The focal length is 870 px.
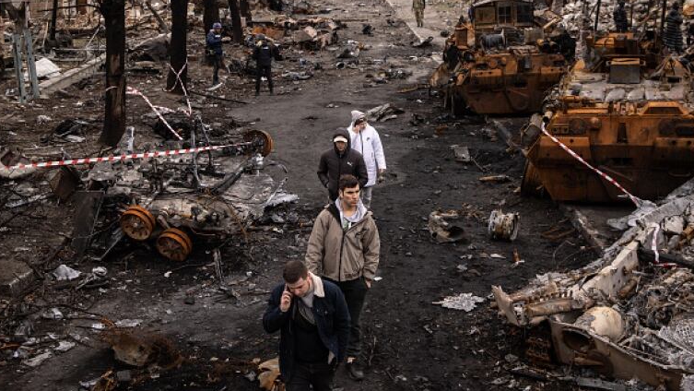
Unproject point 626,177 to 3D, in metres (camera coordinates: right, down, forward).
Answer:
(3.60, -0.23, 11.16)

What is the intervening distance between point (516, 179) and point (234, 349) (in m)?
7.15

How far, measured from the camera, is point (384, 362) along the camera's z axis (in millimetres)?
7710

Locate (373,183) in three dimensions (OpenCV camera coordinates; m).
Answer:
(0.32, -0.15, 10.24)

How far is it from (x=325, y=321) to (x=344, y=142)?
3.65 metres

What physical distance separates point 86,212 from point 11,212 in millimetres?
1690

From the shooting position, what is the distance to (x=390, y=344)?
8081 mm

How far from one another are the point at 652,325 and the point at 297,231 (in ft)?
17.2

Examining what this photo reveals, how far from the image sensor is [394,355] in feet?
25.8

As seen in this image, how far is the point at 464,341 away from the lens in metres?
8.07

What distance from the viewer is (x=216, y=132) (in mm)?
16604

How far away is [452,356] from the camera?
781cm

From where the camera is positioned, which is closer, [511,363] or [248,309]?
[511,363]

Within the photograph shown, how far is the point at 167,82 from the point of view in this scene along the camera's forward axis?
21.2 m

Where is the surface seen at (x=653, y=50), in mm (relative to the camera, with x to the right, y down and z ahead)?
(5122, -2423, 14454)

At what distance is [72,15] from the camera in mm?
30214

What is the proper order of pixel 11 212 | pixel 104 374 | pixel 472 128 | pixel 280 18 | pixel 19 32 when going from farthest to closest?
pixel 280 18, pixel 19 32, pixel 472 128, pixel 11 212, pixel 104 374

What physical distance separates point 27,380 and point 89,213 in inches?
130

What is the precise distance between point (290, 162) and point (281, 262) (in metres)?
4.87

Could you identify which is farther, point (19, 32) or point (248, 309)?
point (19, 32)

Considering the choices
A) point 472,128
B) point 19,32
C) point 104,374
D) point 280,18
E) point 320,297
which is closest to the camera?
point 320,297

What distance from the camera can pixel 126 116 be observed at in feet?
58.6
